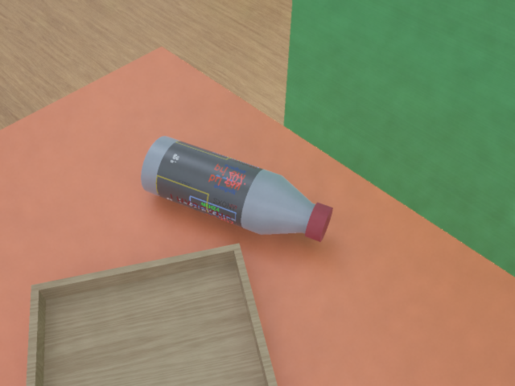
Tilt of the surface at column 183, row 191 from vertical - 20°
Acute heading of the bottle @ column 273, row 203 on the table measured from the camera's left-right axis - 24°
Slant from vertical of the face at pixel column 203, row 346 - 90°
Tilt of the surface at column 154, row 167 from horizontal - 44°
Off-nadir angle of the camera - 39°
